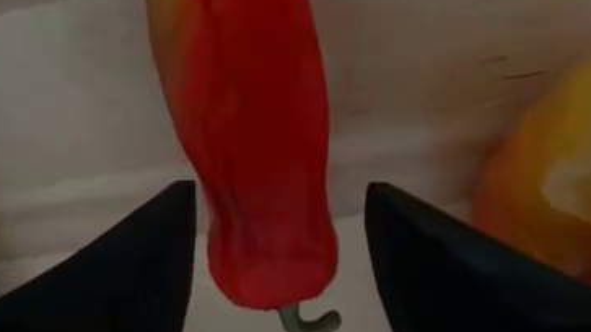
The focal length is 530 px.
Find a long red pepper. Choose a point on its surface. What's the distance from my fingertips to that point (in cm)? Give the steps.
Where the fingertips would meet: at (290, 211), depth ≈ 11.0 cm
Long red pepper: at (228, 5), depth ≈ 9.3 cm
Forward = object depth − fingertip depth = 9.3 − 11.0 = -1.7 cm
Right of the fingertips ≈ -1.2 cm
Down from the fingertips ≈ -3.9 cm
Distance = √(forward² + right² + down²) = √((-1.7)² + (-1.2)² + (-3.9)²) = 4.4 cm
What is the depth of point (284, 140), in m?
0.102
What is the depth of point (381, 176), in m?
0.138
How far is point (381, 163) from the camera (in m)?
0.136
